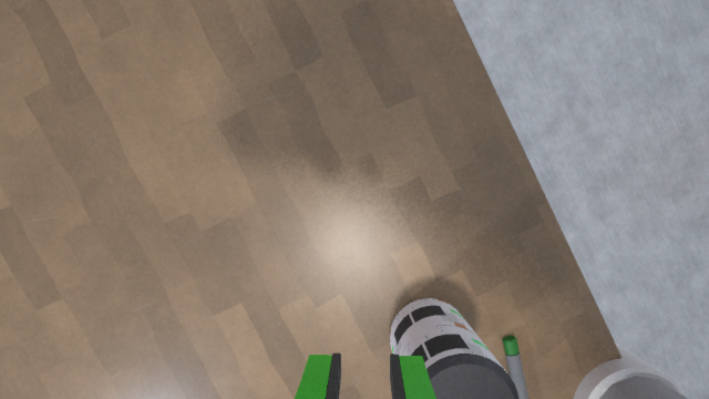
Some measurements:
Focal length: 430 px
What's the depth to pixel column 384, row 192? Reply in plain English.
Approximately 366 mm.

Of the two, pixel column 492, row 10 and the can seen at column 450, row 351, which is closest to the camera? Reply in plain English.
Should be the can seen at column 450, row 351.

If you stretched a string from pixel column 64, row 259 straight to the can seen at column 450, row 351, how long would it be? Reply in plain English.
I'd say 321 mm.

Give the depth of pixel column 386, row 302 relative to the camera. Reply in plain English.
Roughly 372 mm.

Estimate how far from the lens pixel column 34, row 164 is. Reply in plain English.
Roughly 360 mm from the viewpoint.

